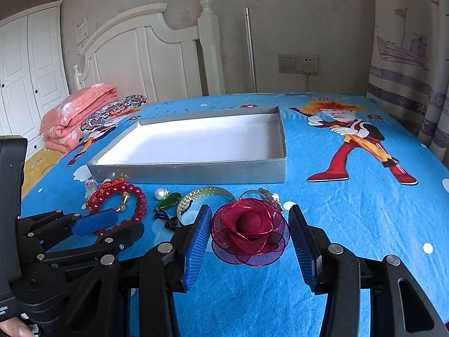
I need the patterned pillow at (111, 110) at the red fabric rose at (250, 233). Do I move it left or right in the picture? Right.
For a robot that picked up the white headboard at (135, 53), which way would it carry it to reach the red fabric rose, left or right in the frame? Right.
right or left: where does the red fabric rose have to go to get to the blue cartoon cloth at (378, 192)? Right.
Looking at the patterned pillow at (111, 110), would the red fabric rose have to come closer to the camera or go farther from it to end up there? Farther.
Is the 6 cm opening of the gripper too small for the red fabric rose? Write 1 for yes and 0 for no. 0
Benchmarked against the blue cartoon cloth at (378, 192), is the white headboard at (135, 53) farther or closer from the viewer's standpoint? Farther.
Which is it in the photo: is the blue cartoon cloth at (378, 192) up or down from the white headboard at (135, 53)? Down.
